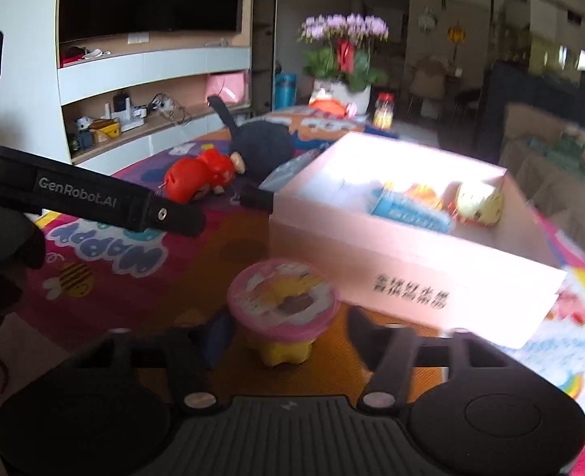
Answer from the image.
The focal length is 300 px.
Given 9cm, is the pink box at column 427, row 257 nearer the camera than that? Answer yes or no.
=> no
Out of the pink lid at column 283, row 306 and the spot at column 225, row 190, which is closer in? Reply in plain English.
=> Comparing the pink lid at column 283, row 306 and the spot at column 225, row 190, the smaller distance from the camera belongs to the pink lid at column 283, row 306.
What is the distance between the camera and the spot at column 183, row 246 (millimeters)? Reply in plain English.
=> Looking through the camera, the spot at column 183, row 246 is about 253mm away.
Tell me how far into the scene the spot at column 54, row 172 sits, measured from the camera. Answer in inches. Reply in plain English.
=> The camera is separated from the spot at column 54, row 172 by 3.4in.
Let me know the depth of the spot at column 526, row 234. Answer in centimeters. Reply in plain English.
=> In this image, the depth of the spot at column 526, row 234 is roughly 19.6cm.
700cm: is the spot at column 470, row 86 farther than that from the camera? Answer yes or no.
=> no
